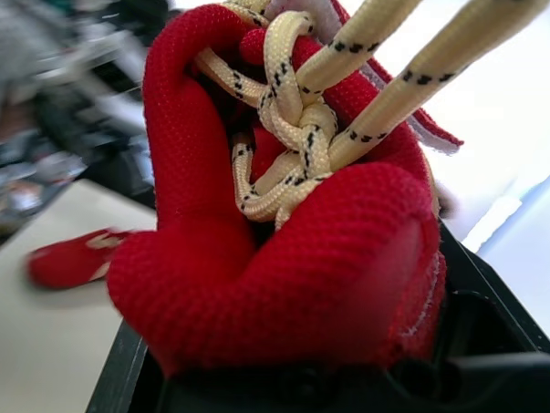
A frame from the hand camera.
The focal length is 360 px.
Find the distance between the red shoe near (x=279, y=218) and the camera. Tell me briefly.
From the lens, the red shoe near (x=279, y=218) is about 0.062 metres away.
How far does the camera sit from pixel (x=454, y=258)? Tell me briefly.
Relative to the camera, pixel (x=454, y=258) sits at a depth of 0.073 metres.
How far into the scene is pixel (x=186, y=153), counting from the camera? Tell me briefly.
The camera is separated from pixel (x=186, y=153) by 0.065 metres.
Depth to pixel (x=196, y=131), please. Tell me briefly.
Along the camera's viewing axis, pixel (x=196, y=131) is 0.067 metres out.
